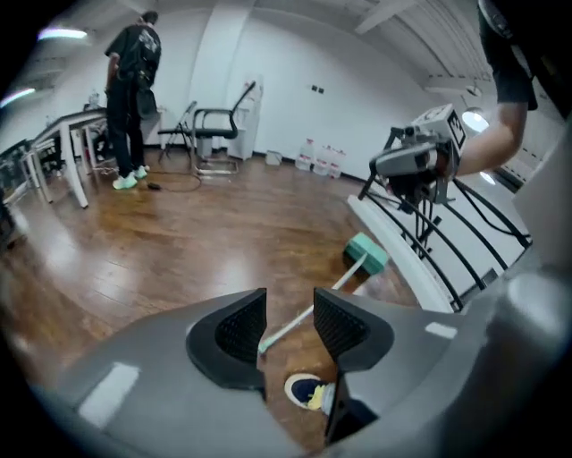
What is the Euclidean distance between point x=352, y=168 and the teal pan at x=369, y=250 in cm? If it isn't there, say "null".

225 cm

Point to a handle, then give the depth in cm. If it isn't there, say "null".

x=295, y=321, 43 cm

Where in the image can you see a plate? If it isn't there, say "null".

null

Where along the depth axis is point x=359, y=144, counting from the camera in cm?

205 cm

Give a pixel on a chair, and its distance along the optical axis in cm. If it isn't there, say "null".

x=219, y=134, 98 cm

